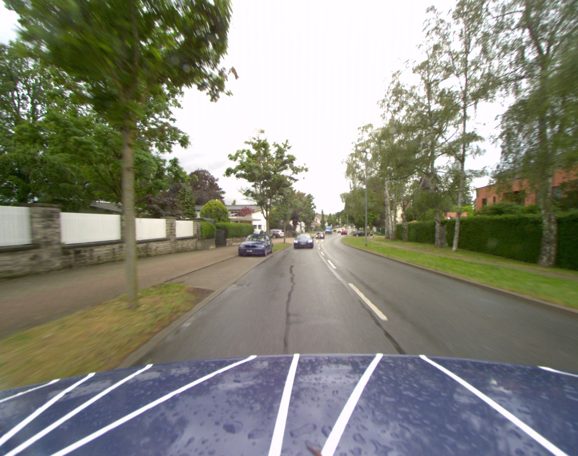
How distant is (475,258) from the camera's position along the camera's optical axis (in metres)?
14.6

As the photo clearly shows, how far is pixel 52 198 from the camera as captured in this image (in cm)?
2205

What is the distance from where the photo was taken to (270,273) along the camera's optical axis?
386 inches

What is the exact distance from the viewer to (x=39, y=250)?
735 centimetres

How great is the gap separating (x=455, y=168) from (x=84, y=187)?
34.9 m

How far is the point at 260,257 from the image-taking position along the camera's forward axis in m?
15.4

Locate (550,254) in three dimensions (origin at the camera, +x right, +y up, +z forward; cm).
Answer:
(1192, -122, 1074)

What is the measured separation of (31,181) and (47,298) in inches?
1084

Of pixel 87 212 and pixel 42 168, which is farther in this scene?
pixel 87 212

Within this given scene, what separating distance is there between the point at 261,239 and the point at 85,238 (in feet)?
34.8

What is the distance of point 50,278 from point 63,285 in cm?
134

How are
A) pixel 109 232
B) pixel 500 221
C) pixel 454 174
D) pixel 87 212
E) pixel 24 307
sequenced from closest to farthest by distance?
pixel 24 307
pixel 109 232
pixel 500 221
pixel 454 174
pixel 87 212

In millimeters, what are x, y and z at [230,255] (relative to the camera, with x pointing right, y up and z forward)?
(-3738, -1776, 15920)

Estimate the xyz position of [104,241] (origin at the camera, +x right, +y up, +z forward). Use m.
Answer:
(-7.31, -0.55, 10.00)

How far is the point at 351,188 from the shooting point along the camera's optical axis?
40948mm

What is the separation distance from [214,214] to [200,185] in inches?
1496

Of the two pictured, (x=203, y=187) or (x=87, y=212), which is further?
(x=203, y=187)

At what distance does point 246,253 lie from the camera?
49.0ft

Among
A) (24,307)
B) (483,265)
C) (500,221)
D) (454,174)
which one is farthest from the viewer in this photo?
(454,174)

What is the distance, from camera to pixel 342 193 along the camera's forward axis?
4112cm

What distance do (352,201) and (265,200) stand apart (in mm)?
22795

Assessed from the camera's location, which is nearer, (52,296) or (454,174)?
(52,296)

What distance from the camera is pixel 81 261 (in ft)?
28.3
